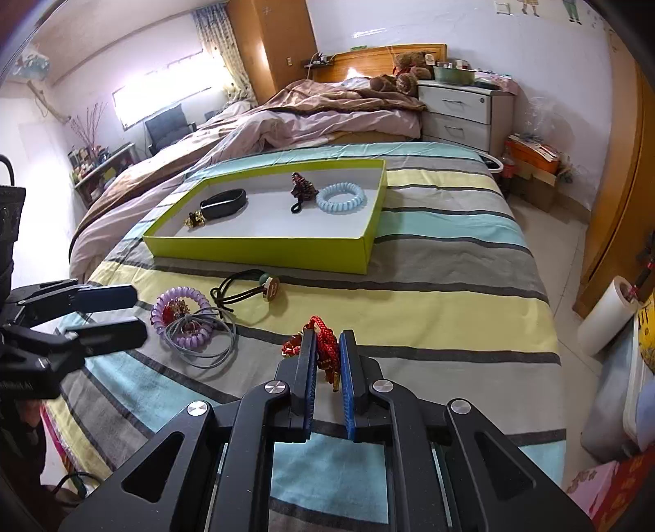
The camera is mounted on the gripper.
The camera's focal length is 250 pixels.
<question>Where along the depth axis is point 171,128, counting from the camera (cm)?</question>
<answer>About 194.9 cm.</answer>
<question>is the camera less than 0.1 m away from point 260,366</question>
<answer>No.</answer>
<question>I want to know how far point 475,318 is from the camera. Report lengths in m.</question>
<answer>About 0.141 m.</answer>
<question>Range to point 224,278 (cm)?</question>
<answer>About 21.6 cm.</answer>
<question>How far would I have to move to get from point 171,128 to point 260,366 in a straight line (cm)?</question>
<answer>About 287.7 cm.</answer>
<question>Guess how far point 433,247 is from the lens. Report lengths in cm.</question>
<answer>About 19.1 cm.</answer>
